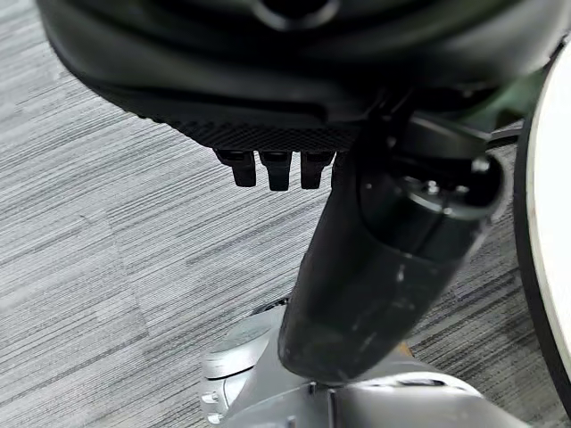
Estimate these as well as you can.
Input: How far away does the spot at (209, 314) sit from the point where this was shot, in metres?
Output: The distance between the lens and the spot at (209, 314) is 0.590 m.
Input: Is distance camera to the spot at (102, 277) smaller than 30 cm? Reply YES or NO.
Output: NO
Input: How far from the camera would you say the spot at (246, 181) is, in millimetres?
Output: The depth of the spot at (246, 181) is 150 mm.
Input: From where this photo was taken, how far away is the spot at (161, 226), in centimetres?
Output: From the lens, the spot at (161, 226) is about 64.5 cm away.
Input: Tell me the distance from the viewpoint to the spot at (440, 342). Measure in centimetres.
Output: Seen from the camera, the spot at (440, 342) lies at a depth of 56.1 cm.
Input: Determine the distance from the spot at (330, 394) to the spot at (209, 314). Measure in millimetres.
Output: The spot at (209, 314) lies at a distance from the spot at (330, 394) of about 555 mm.
